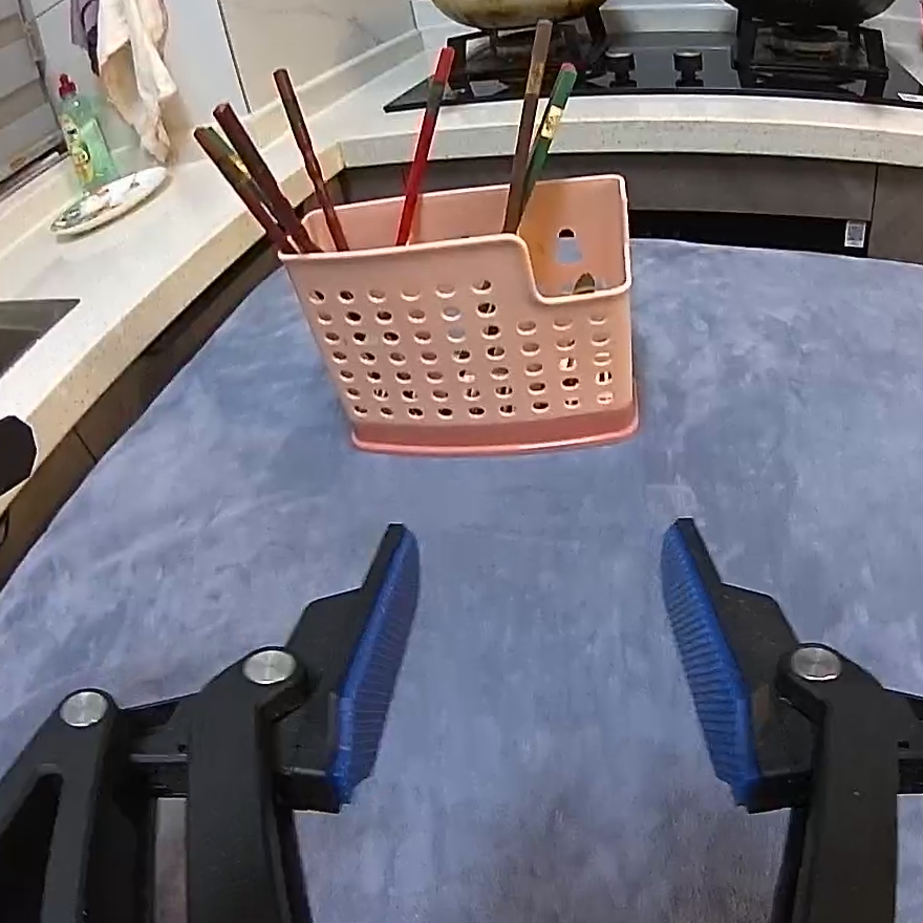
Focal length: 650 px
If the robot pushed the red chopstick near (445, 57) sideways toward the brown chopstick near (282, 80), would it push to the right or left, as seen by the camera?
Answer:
left
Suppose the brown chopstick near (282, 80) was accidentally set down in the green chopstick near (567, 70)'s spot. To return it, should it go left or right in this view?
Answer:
left
